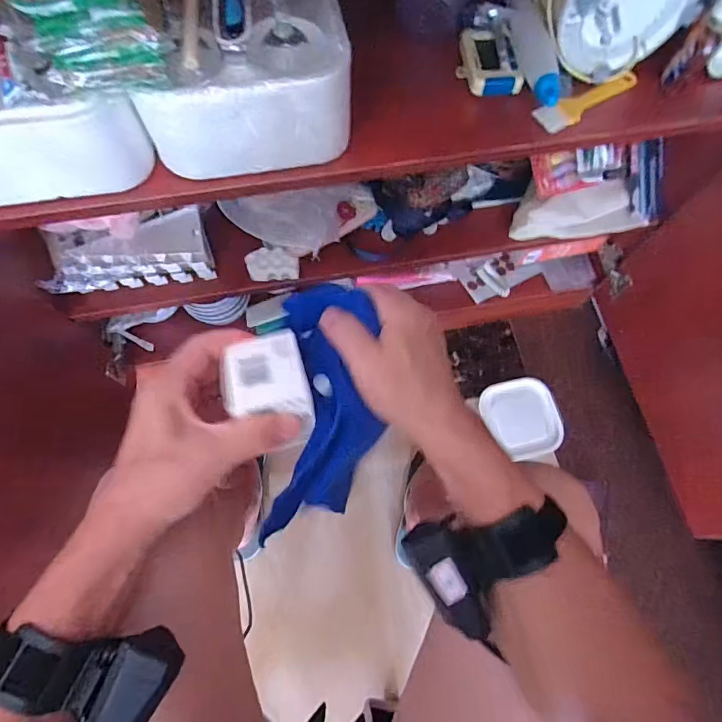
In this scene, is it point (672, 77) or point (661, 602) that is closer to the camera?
point (672, 77)

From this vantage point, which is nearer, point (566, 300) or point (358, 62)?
point (358, 62)

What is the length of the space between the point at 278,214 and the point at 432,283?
0.358 meters

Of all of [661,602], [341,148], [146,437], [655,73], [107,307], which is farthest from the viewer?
[661,602]

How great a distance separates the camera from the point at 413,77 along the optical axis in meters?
0.518

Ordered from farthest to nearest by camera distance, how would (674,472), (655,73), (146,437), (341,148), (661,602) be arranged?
1. (661,602)
2. (674,472)
3. (655,73)
4. (341,148)
5. (146,437)

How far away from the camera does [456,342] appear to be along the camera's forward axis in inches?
36.96

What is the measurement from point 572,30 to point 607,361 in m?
0.634

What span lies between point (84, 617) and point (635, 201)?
80.6 cm

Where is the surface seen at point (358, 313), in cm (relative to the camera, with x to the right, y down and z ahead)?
(-0.2, -3.4, 33.9)

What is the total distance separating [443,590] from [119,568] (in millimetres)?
195

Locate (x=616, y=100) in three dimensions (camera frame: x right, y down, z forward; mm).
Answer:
(295, -301, 547)

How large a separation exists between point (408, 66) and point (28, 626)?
0.584 metres

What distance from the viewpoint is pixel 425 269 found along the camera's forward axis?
85.0 cm

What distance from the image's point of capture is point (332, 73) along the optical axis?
40.0cm

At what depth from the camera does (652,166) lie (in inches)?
26.92

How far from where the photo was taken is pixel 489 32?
0.511 metres

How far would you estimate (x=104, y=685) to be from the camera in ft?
0.853

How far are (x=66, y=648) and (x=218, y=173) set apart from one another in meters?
0.400

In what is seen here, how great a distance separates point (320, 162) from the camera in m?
0.473

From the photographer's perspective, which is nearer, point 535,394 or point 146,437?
point 146,437

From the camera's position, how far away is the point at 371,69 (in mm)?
510

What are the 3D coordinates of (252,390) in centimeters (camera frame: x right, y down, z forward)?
(-7.0, 1.9, 30.5)
